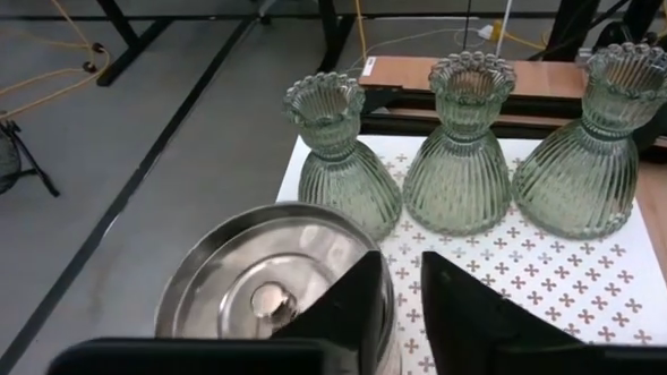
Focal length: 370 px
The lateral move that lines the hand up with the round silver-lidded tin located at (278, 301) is 39 millimeters to the left.
